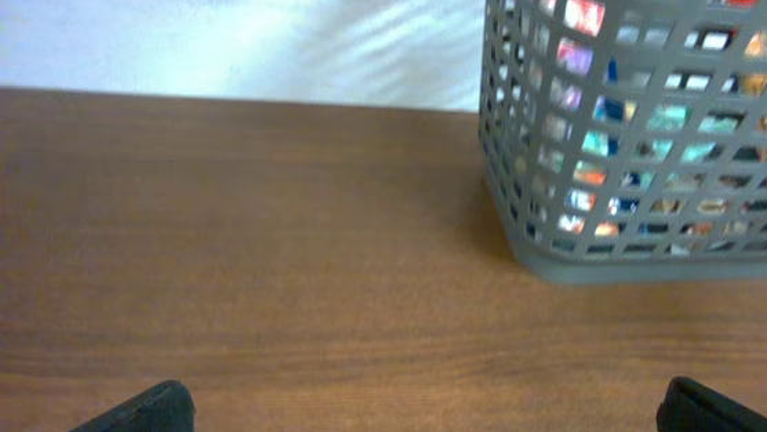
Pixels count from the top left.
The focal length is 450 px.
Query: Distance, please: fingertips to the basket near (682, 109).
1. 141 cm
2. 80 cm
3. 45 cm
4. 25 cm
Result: 4.
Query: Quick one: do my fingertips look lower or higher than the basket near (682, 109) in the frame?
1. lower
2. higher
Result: 1.
